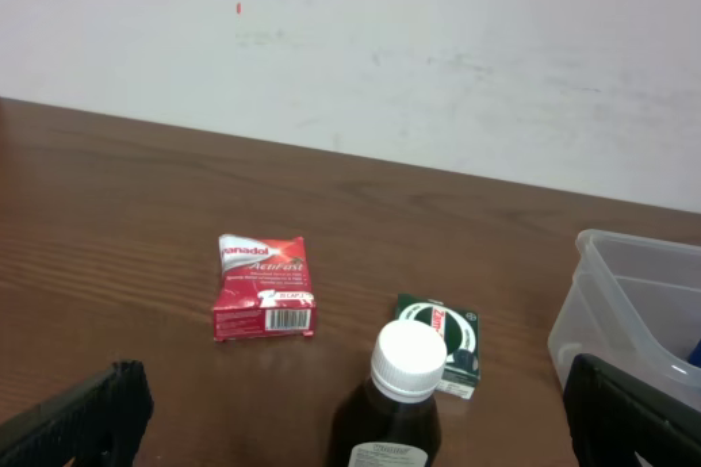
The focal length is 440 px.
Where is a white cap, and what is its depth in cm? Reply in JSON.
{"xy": [408, 359], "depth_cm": 17.5}
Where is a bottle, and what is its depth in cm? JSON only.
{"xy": [387, 421], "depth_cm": 18.7}
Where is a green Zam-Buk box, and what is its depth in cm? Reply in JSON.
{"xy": [454, 322], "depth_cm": 31.8}
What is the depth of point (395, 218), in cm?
48.9
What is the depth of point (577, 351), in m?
0.29
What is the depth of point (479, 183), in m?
0.60
